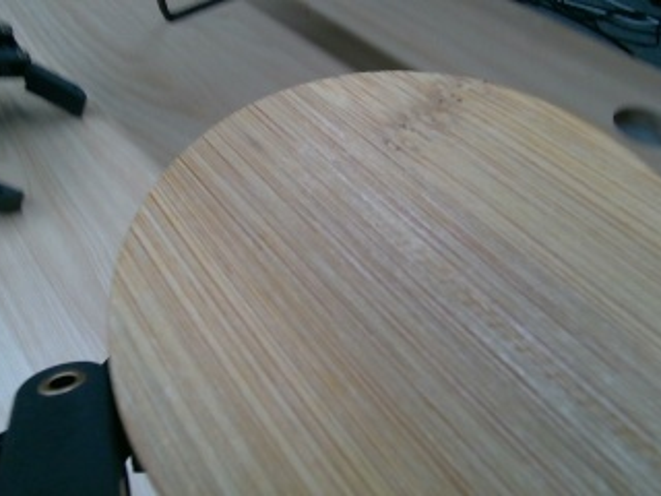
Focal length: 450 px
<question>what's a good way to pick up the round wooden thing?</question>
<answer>grip it by its edges</answer>
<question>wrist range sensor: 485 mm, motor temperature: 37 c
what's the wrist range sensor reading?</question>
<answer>485 mm</answer>
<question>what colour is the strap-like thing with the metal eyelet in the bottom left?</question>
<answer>black</answer>
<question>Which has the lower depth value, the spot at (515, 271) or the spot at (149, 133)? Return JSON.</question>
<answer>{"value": "spot at (515, 271)"}</answer>
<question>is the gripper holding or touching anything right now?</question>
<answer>i can't tell, since no gripper fingers are clearly visible around the round wooden piece.</answer>
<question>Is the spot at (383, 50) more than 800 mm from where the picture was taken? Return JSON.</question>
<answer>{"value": false}</answer>
